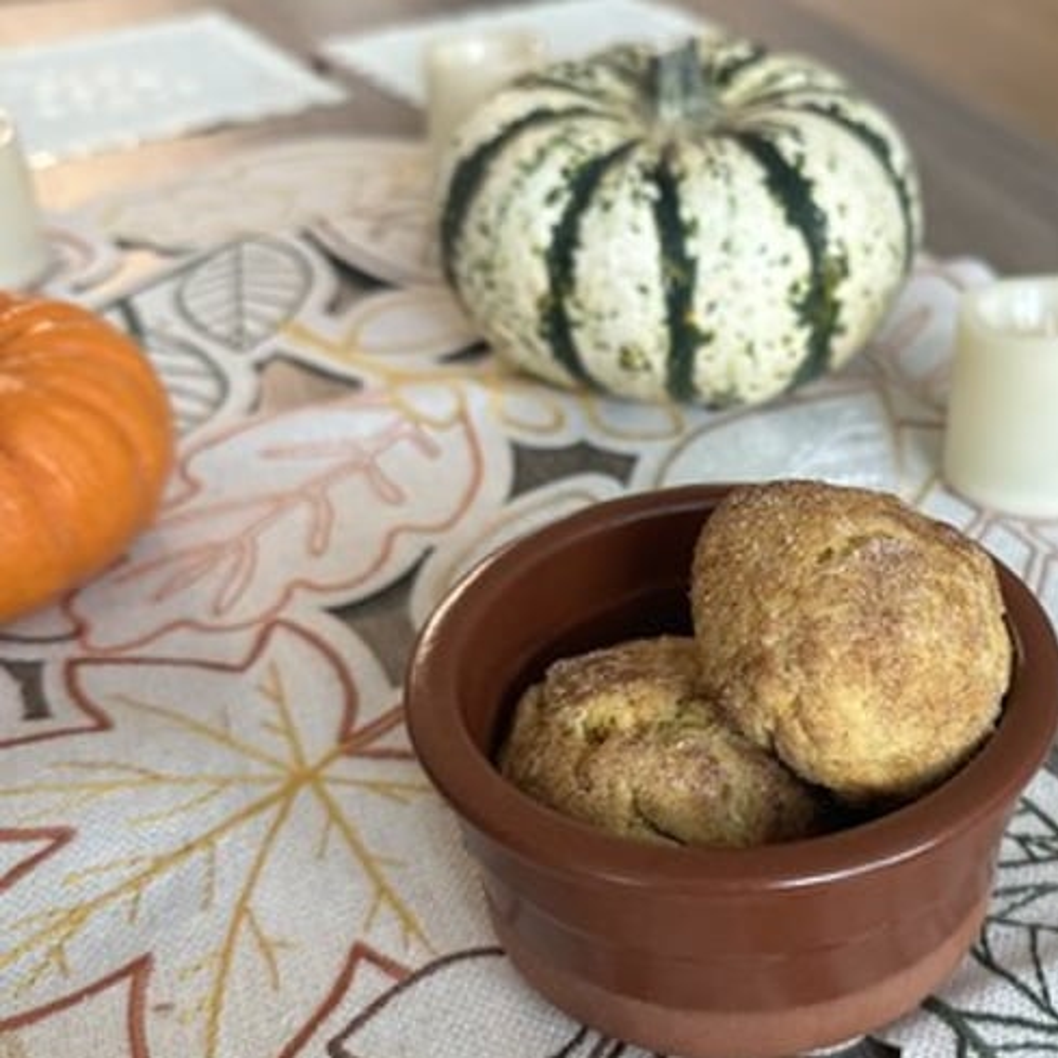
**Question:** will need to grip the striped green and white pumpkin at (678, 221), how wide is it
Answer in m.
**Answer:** approx. 0.118 metres

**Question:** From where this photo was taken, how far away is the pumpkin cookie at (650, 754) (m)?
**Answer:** approx. 0.447 metres

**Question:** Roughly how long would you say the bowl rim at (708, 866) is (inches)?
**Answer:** approx. 4.4 inches

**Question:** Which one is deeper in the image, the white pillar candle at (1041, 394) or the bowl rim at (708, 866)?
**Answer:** the white pillar candle

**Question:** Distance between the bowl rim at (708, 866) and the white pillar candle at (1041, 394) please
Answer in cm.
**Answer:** approx. 20.4 centimetres

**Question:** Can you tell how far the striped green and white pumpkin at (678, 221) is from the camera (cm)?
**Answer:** approx. 60.2 centimetres

